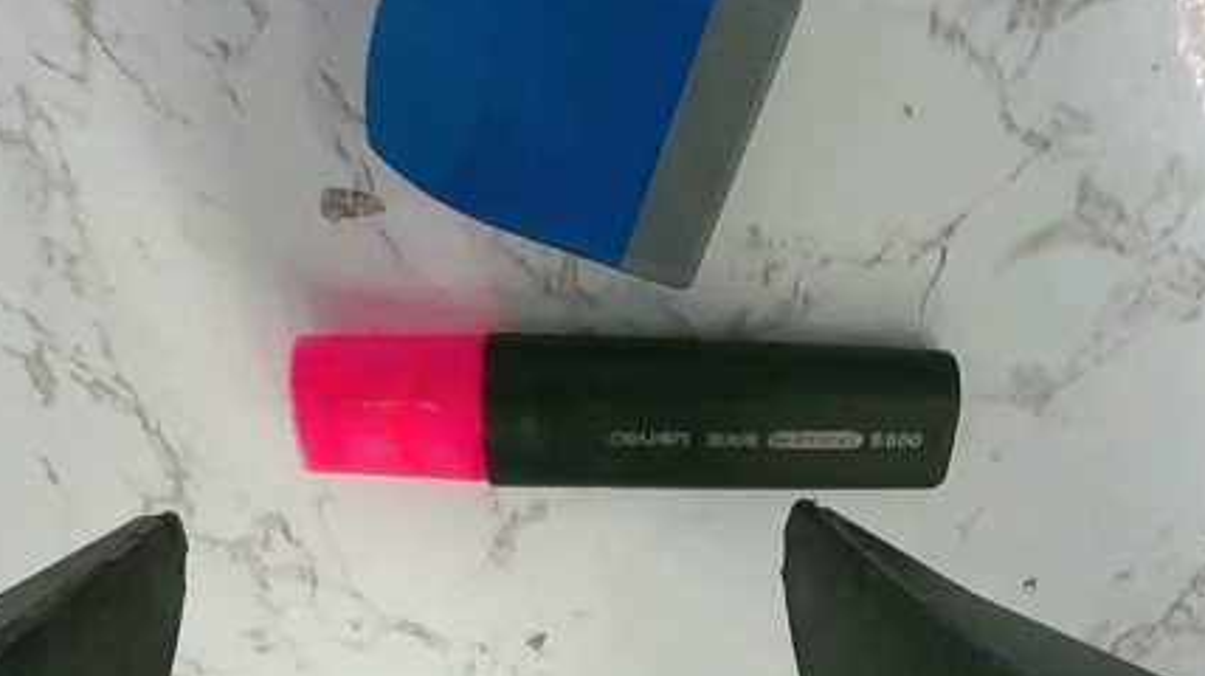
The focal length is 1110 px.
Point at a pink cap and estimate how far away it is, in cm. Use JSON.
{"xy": [384, 401], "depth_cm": 17.9}
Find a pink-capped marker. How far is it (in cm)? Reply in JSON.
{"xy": [553, 409], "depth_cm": 17.4}
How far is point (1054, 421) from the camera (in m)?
0.18
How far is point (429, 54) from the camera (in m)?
0.15
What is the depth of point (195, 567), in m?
0.22
